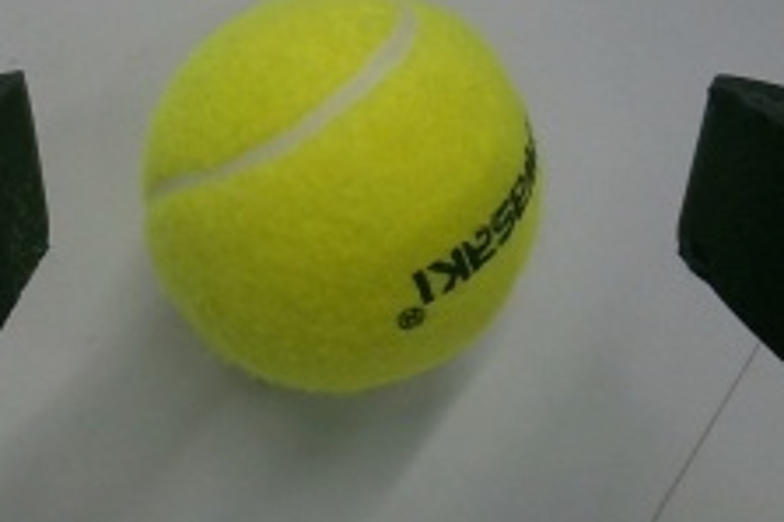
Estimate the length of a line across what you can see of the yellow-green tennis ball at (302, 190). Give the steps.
Actual size: about 6.0 cm
Opposite edges: (145, 190), (537, 190)
Apparent size = 537 - 145 = 392 px
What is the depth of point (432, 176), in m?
0.10
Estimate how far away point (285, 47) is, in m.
0.11
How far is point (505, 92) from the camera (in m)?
0.12
